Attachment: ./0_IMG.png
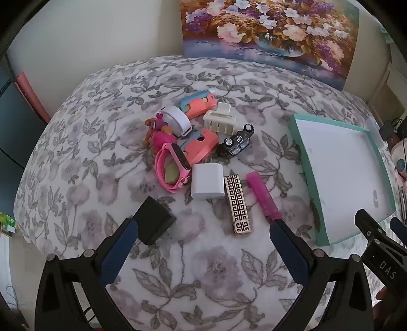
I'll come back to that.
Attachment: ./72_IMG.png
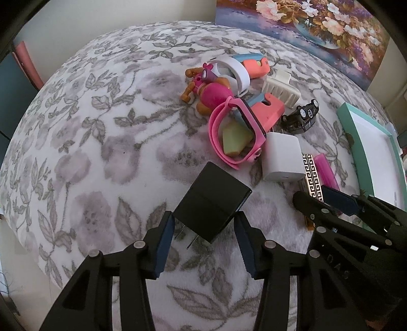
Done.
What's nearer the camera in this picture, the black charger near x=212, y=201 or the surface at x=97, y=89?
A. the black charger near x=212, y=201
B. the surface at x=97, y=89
A
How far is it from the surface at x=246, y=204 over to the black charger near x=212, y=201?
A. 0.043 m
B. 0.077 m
A
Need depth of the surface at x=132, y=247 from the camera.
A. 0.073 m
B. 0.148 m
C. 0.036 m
A
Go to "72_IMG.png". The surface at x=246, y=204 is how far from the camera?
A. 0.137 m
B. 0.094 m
A
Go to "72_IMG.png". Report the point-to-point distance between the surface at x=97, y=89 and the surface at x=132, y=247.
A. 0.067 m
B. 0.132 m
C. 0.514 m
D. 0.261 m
D
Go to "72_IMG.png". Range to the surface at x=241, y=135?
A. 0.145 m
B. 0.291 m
A
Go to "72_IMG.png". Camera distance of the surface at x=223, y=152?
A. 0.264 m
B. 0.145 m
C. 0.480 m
B
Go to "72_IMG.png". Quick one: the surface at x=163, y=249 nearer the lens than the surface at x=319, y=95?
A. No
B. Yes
B
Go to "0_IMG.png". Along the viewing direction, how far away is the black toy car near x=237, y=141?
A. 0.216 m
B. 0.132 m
A
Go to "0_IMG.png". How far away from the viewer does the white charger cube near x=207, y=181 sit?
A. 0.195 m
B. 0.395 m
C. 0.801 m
A
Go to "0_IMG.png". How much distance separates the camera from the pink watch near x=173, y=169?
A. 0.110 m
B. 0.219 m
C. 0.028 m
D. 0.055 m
B
